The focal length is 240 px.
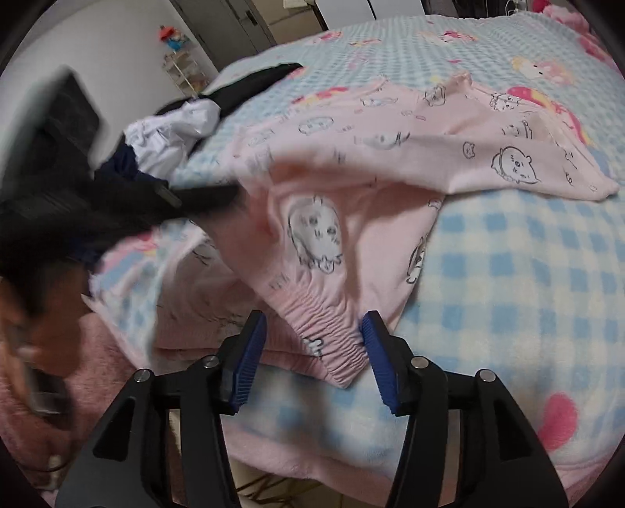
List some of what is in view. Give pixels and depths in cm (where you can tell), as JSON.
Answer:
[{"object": "shelf", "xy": [184, 74], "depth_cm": 172.5}, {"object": "pink blanket", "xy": [114, 387]}]

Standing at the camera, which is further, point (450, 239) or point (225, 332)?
point (225, 332)

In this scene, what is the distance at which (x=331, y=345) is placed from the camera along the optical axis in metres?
0.111

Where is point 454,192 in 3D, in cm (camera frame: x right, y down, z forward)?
(9.3, -3.9, 13.1)

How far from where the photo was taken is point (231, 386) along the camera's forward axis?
6.3 centimetres

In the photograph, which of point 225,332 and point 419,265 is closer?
point 419,265

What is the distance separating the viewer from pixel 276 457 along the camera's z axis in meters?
0.108

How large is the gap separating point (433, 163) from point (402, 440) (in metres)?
0.157

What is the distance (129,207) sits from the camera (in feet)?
0.243

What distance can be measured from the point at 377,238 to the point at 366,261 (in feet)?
0.052

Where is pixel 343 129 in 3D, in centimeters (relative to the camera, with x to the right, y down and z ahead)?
(3.5, -13.0, 22.6)

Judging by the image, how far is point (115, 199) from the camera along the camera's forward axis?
67 mm

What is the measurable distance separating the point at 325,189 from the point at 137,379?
0.129 meters

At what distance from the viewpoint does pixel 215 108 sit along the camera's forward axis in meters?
0.445

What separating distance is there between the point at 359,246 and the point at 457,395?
0.096 m

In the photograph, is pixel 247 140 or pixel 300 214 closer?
pixel 300 214

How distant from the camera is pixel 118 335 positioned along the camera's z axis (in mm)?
204

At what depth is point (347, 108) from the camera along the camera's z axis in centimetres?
24.9
